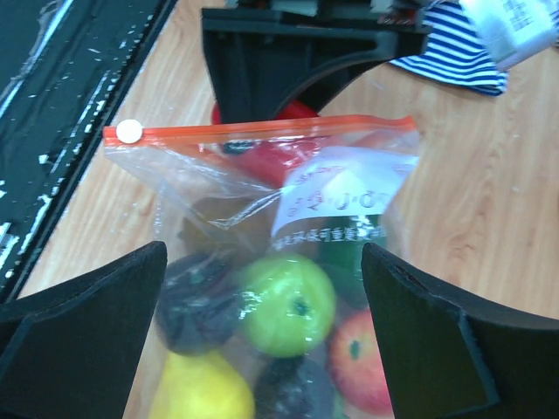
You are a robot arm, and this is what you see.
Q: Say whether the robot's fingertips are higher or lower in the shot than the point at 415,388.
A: In the shot, the robot's fingertips appear higher than the point at 415,388.
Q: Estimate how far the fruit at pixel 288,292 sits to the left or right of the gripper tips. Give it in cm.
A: About 1.4 centimeters to the right, I think.
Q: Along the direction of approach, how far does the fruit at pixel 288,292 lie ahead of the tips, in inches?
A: 0.9 inches.
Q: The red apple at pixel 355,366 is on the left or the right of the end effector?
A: The red apple at pixel 355,366? right.
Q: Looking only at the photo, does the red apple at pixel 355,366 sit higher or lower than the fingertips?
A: In the photo, the red apple at pixel 355,366 appears lower than the fingertips.
